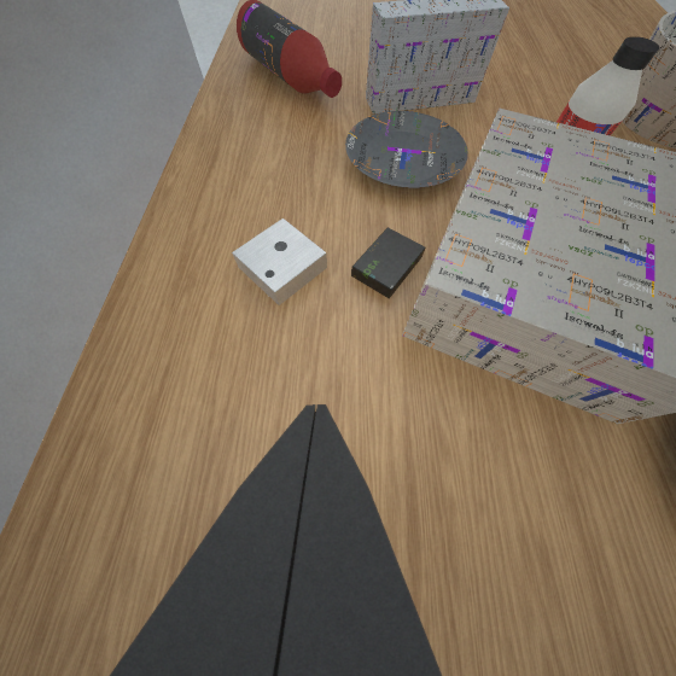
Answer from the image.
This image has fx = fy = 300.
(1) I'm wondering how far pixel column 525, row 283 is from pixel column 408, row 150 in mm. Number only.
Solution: 291
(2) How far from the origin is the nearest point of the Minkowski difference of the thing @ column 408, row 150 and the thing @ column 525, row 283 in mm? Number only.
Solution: 10
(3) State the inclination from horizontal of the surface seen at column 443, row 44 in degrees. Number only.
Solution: 90
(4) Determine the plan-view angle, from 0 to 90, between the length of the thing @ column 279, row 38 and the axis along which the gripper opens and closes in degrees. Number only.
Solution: 52
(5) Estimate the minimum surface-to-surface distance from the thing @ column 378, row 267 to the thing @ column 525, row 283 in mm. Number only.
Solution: 13
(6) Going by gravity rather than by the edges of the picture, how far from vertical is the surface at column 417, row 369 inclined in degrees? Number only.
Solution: 90
